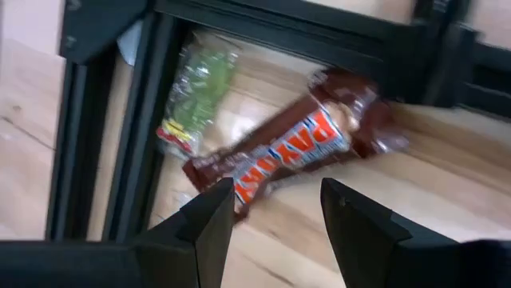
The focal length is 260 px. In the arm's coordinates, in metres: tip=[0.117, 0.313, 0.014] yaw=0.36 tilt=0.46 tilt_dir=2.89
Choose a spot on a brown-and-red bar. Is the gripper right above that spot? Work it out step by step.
Brown-and-red bar: at (291, 152)
Going straight down, the gripper lands at: (292, 182)
Error right in the image ≈ 0.002 m
Error up in the image ≈ 0.015 m
Image right, in the arm's axes = (cos(yaw), sin(yaw)) = (cos(0.36), sin(0.36)) = (0.936, 0.352)
Image up, in the arm's axes = (-sin(yaw), cos(yaw)) = (-0.352, 0.936)
Move = error right × image right + error up × image up = 0.002 × (0.936, 0.352) + 0.015 × (-0.352, 0.936) = (-0.003, 0.015) m
Target = tip + move = (0.117, 0.313) + (-0.003, 0.015) = (0.114, 0.328) m
Distance to move = √((-0.003)² + 0.015²) = 0.015 m
Lined up (within 0.02 m)? 0.015 < 0.02, so yes
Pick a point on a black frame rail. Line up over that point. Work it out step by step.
Black frame rail: at (88, 137)
Going straight down, the gripper lands at: (292, 182)
Error right in the image ≈ -0.137 m
Error up in the image ≈ 0.019 m
Image right, in the arm's axes = (cos(yaw), sin(yaw)) = (cos(0.36), sin(0.36)) = (0.936, 0.352)
Image up, in the arm's axes = (-sin(yaw), cos(yaw)) = (-0.352, 0.936)
Move = error right × image right + error up × image up = -0.137 × (0.936, 0.352) + 0.019 × (-0.352, 0.936) = (-0.135, -0.030) m
Target = tip + move = (0.117, 0.313) + (-0.135, -0.030) = (-0.018, 0.283) m
Distance to move = √((-0.135)² + (-0.030)²) = 0.138 m
Already lined up (within 0.02 m)? 0.138 ≥ 0.02, so no
